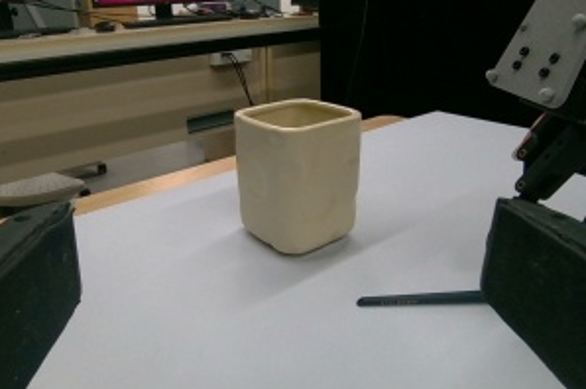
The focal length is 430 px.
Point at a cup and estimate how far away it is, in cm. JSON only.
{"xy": [295, 134], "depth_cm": 29.6}
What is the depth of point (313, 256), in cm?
34.5
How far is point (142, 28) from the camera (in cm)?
162.0
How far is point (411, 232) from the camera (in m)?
0.368
